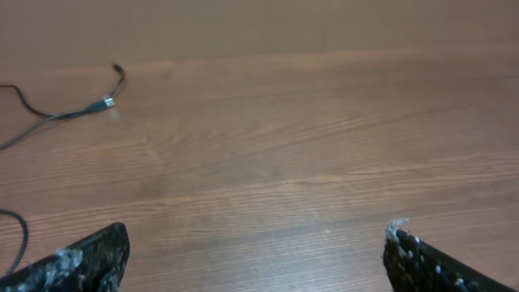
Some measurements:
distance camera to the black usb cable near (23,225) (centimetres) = 31.7
